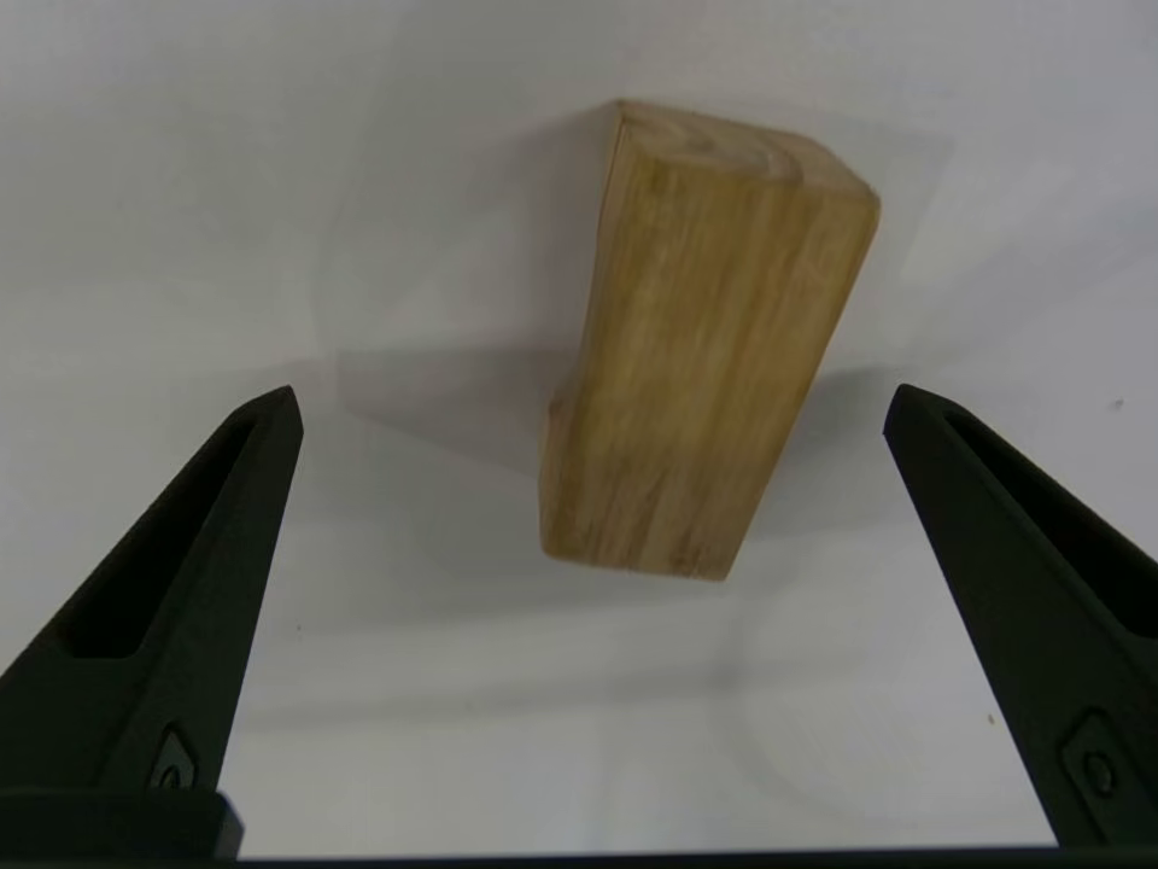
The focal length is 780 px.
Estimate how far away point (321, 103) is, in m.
0.110
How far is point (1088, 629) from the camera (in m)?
0.079
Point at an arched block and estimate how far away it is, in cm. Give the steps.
Pixel: (706, 351)
Edge pixels: (583, 326), (814, 375)
Span in pixels = √((814 − 583)² + (375 − 326)²) = 236 px
Actual span ≈ 3.0 cm
Depth = focal length × actual span / span in pixels = 780 × 3.0 / 236 = 9.9 cm
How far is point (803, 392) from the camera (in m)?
0.101
